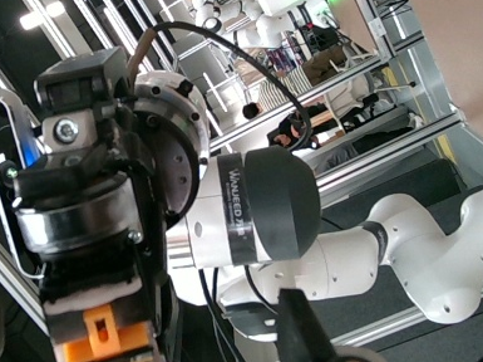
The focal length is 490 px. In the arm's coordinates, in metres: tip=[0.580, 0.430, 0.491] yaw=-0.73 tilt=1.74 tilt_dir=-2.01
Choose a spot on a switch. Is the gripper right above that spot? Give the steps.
Switch: at (106, 350)
Going straight down, the gripper lands at: (144, 301)
Gap right in the picture ≈ 0.008 m, ignoring height (the point only appears left of the landing spot because of the viewpoint)
Gap up in the picture ≈ 0.005 m, ignoring height (the point only appears below the landing spot because of the viewpoint)
Picture right, in the arm's axes = (cos(yaw), sin(yaw)) = (cos(-0.73), sin(-0.73)) = (0.745, -0.667)
Picture up, in the arm's axes = (-sin(yaw), cos(yaw)) = (0.667, 0.745)
Move = gap right · picture right + gap up · picture up = 0.008 · (0.745, -0.667) + 0.005 · (0.667, 0.745) = (0.009, -0.002) m
New position = tip + move = (0.580, 0.430) + (0.009, -0.002) = (0.589, 0.428) m
Length of the move = √(0.009² + (-0.002)²) = 0.009 m
Lined up (within 0.02 m)? 0.009 < 0.02, so yes
